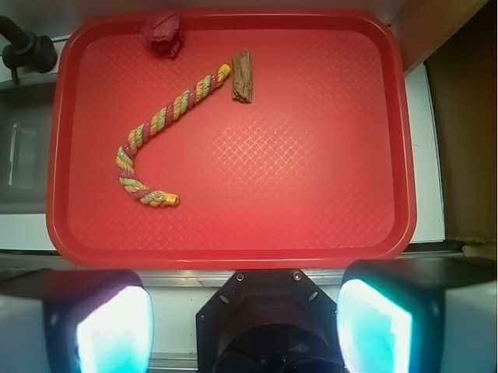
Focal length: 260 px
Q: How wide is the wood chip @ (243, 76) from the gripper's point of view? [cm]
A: Around 2.2 centimetres
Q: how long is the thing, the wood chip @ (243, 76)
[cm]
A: Around 6.2 centimetres
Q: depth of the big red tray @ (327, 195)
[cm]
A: Around 28.6 centimetres
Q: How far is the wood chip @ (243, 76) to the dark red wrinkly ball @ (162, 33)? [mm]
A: Around 102 millimetres
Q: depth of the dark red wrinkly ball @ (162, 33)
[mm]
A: Around 277 millimetres
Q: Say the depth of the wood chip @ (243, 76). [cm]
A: Around 28.7 centimetres
